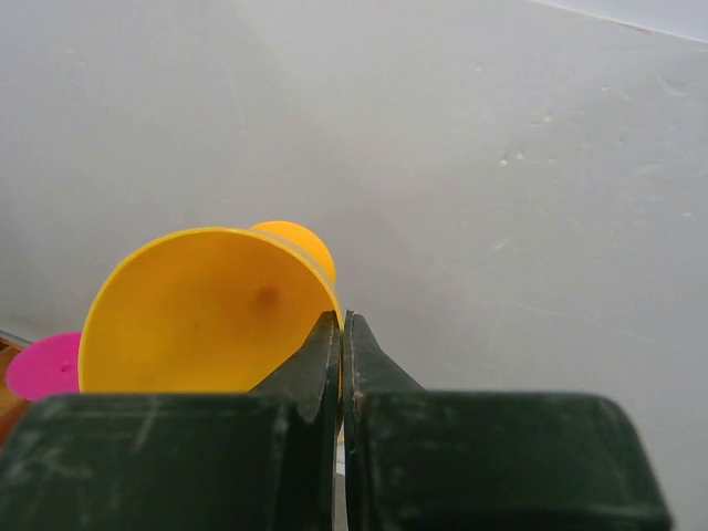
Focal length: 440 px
The camera is separated from the spot at x=215, y=237 by 0.139 meters.
Along the camera's viewing axis, the spot at x=573, y=333 is 0.441 meters out.
Out of the spot at x=634, y=56 and the spot at x=202, y=114, the one further from the camera is the spot at x=202, y=114.
Judging by eye, the spot at x=30, y=107 is 0.495 meters from the camera.
From the lens, the spot at x=118, y=94 is about 0.459 meters away.
The distance of the spot at x=118, y=94 from the spot at x=63, y=324 is about 0.383 meters.
The camera sees the spot at x=63, y=324 at a depth of 0.655 meters.
